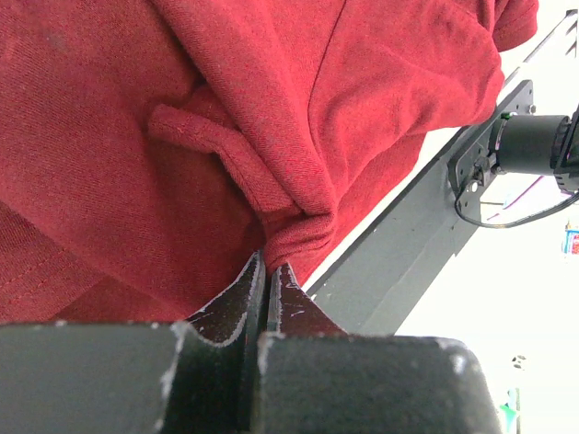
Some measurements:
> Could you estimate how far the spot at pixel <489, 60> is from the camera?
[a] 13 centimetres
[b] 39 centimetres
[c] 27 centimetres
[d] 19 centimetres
c
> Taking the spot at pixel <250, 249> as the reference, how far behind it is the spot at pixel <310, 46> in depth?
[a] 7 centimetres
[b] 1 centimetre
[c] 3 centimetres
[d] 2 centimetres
c
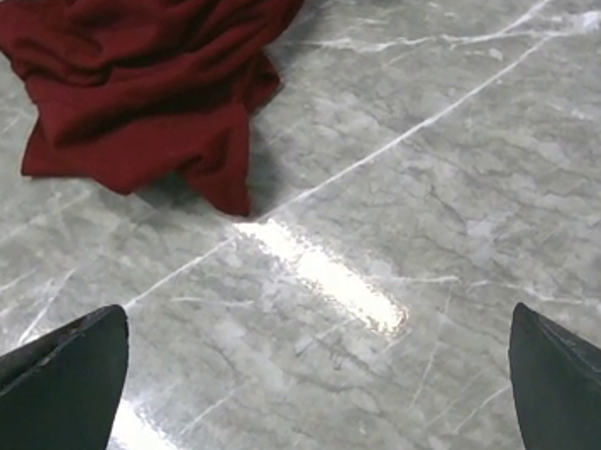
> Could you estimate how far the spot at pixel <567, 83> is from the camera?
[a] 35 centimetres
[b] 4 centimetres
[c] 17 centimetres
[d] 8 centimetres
a
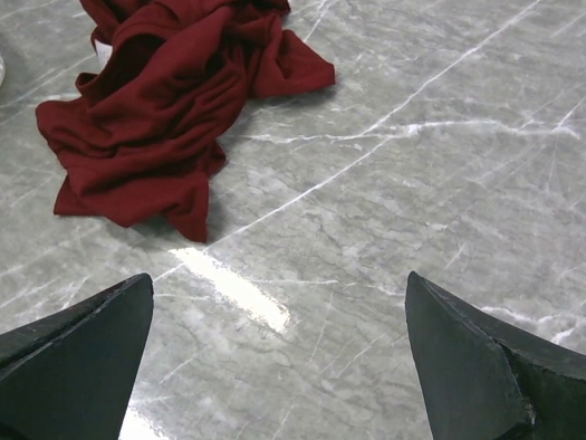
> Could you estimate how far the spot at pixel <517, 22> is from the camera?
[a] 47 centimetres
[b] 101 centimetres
a
